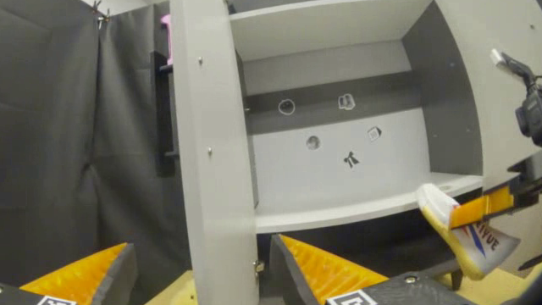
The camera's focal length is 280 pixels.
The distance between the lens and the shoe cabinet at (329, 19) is 555 millimeters.
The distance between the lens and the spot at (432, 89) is 609 millimeters.
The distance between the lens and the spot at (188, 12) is 229 millimeters.
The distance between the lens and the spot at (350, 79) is 701 millimeters.
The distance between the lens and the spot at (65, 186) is 703 millimeters.
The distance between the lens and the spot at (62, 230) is 675 millimeters.
